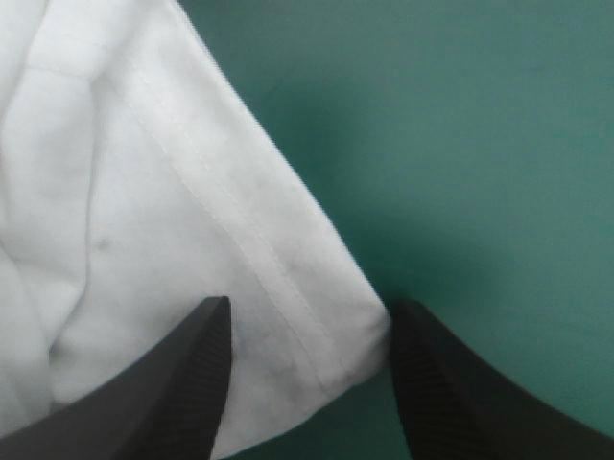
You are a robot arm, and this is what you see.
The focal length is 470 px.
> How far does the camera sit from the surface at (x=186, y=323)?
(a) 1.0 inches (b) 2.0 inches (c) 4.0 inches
c
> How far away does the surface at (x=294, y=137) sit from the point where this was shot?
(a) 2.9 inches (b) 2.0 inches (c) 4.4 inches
c
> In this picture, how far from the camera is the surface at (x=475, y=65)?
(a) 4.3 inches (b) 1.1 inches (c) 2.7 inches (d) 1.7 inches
a
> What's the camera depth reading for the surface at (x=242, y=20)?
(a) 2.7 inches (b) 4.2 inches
b
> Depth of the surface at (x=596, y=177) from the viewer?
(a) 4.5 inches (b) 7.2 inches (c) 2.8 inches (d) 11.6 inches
a
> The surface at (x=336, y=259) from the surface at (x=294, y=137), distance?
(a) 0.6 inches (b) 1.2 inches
b
